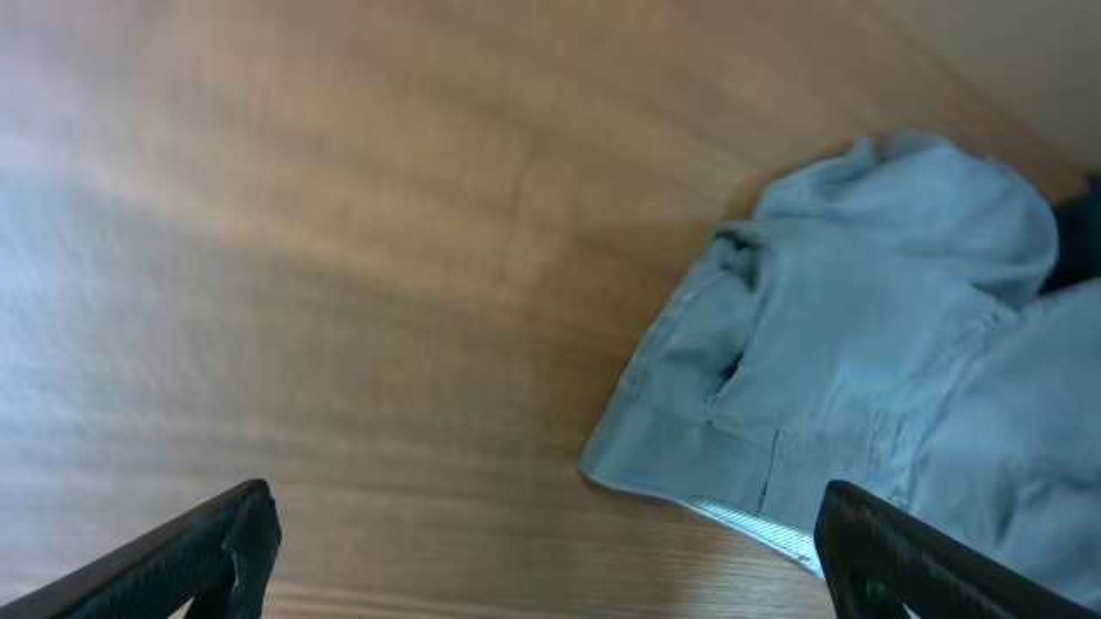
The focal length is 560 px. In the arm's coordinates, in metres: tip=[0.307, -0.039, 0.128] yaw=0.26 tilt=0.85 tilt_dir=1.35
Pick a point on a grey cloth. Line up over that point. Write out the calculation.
Grey cloth: pixel (857, 355)
Spot straight below the gripper: (375, 481)
Error right in the image ≈ 0.277 m
Error up in the image ≈ 0.074 m
Image right, in the arm's axes = (cos(yaw), sin(yaw)) = (cos(0.26), sin(0.26)) = (0.966, 0.257)
Image up, in the arm's axes = (-sin(yaw), cos(yaw)) = (-0.257, 0.966)
Move = error right × image right + error up × image up = 0.277 × (0.966, 0.257) + 0.074 × (-0.257, 0.966) = (0.249, 0.143) m
Goal = tip + move = (0.307, -0.039) + (0.249, 0.143) = (0.556, 0.104) m
Length of the move = √(0.249² + 0.143²) = 0.287 m
Lined up already (within 0.02 m)? 0.287 ≥ 0.02, so no
